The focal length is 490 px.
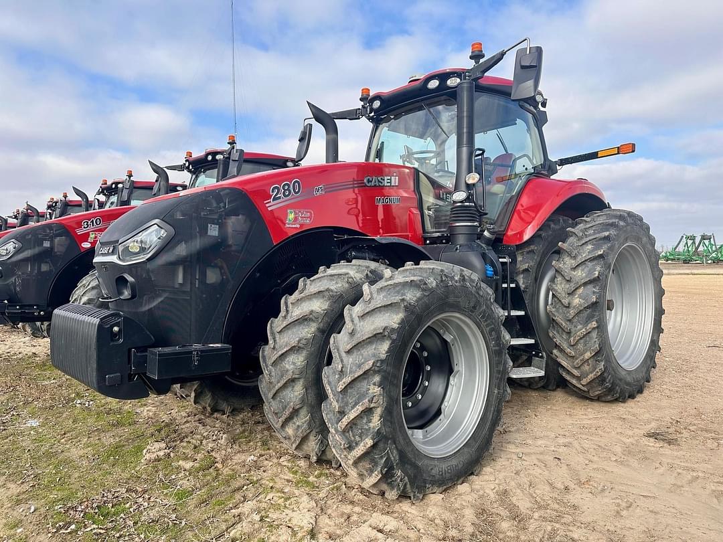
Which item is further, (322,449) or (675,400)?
(675,400)

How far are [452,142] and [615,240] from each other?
64.1 inches

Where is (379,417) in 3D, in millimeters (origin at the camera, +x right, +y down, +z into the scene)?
(85, 701, 2354)

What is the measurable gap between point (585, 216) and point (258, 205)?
133 inches

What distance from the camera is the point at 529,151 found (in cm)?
481

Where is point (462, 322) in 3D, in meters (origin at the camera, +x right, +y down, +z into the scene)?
(0.60, 0.30, 2.91)

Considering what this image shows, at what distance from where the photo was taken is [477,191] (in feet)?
13.7

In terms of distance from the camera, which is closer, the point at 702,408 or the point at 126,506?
the point at 126,506

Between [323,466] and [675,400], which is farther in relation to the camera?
[675,400]

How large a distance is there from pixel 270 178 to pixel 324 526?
1983 mm

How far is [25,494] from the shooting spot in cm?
272

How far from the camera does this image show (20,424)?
12.8ft

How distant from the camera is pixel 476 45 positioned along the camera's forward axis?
3719 mm

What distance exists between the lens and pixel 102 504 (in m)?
2.57

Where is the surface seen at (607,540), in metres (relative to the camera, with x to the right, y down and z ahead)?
(1.11, 1.22, 2.23)

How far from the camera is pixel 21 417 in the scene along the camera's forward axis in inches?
161

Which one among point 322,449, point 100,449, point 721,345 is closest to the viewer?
point 322,449

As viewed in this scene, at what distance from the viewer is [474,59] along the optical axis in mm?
3738

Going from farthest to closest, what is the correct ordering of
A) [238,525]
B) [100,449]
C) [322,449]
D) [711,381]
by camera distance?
1. [711,381]
2. [100,449]
3. [322,449]
4. [238,525]

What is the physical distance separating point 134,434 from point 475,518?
2514mm

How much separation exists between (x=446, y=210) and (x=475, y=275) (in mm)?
1195

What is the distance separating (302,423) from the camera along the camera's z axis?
2686 millimetres

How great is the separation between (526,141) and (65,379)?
5375 millimetres
